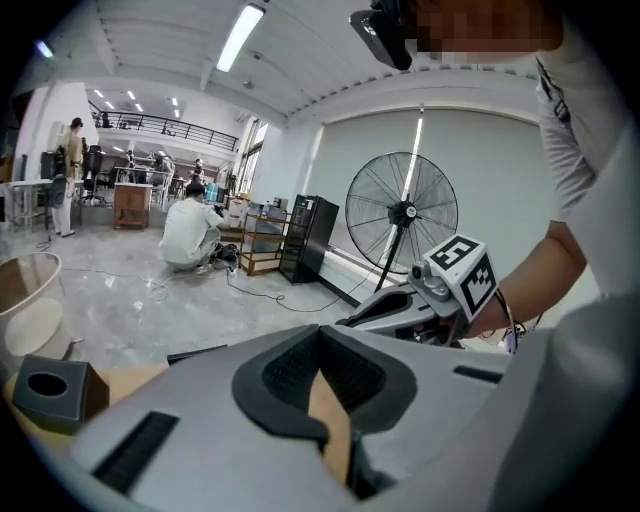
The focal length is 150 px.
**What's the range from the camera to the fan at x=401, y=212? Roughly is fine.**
87 cm

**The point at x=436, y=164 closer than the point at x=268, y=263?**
yes

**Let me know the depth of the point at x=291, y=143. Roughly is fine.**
281 cm

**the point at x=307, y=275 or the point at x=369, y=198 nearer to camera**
the point at x=369, y=198

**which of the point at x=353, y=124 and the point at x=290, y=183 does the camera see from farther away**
the point at x=290, y=183

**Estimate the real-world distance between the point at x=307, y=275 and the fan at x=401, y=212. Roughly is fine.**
134 cm

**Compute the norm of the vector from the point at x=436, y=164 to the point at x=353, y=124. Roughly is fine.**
151 cm

